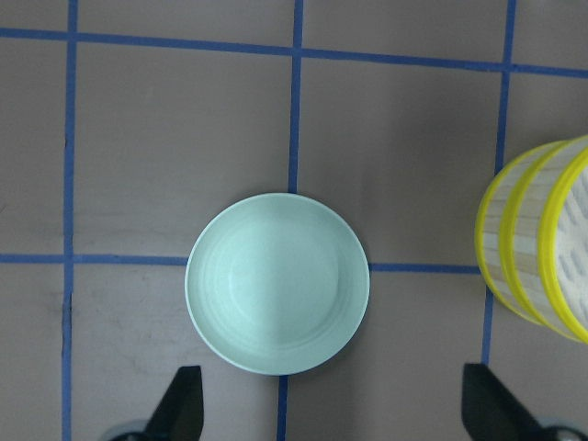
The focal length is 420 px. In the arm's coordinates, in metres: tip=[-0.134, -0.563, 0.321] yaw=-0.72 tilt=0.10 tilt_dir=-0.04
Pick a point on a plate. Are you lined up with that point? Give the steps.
Plate: at (278, 273)
Going straight down, the gripper lands at: (285, 260)
Gap right in the image ≈ -0.008 m
Gap up in the image ≈ -0.014 m
Image right, in the arm's axes = (cos(yaw), sin(yaw)) = (cos(-0.72), sin(-0.72)) = (0.752, -0.659)
Image up, in the arm's axes = (-sin(yaw), cos(yaw)) = (0.659, 0.752)
Move = gap right * image right + gap up * image up = -0.008 * (0.752, -0.659) + (-0.014) * (0.659, 0.752) = (-0.015, -0.005) m
Target = tip + move = (-0.134, -0.563) + (-0.015, -0.005) = (-0.149, -0.568) m
Distance to move = sqrt((-0.015)^2 + (-0.005)^2) = 0.016 m
Lined up (within 0.02 m)? 0.016 < 0.02, so yes
